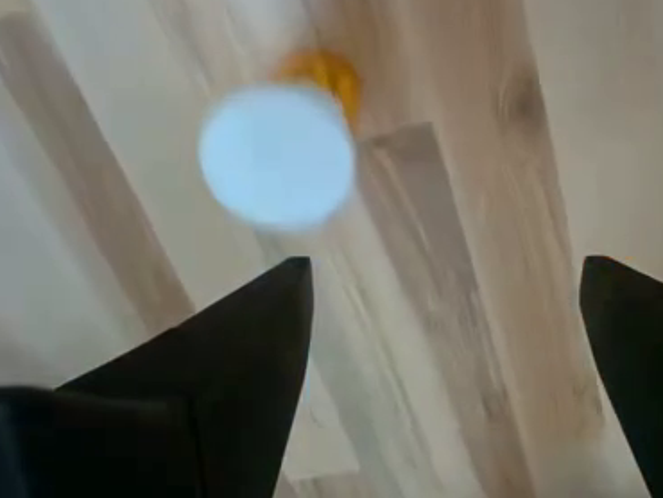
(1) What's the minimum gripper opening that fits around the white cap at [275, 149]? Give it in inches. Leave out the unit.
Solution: 1.8
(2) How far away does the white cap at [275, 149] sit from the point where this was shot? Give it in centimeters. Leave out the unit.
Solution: 16.6
